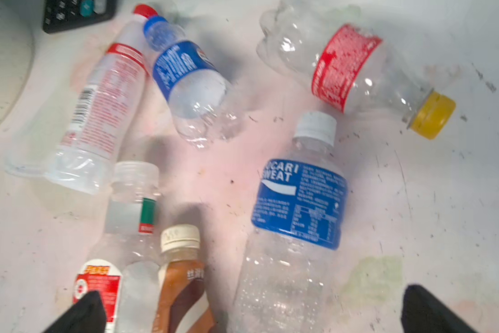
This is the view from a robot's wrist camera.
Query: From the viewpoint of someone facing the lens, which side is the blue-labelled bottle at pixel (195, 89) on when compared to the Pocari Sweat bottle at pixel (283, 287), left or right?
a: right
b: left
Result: a
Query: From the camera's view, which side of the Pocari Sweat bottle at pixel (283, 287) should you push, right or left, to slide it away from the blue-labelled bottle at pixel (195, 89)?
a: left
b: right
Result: a
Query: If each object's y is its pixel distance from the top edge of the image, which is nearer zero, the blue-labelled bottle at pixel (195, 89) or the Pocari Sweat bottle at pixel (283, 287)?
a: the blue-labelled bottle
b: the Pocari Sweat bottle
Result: a
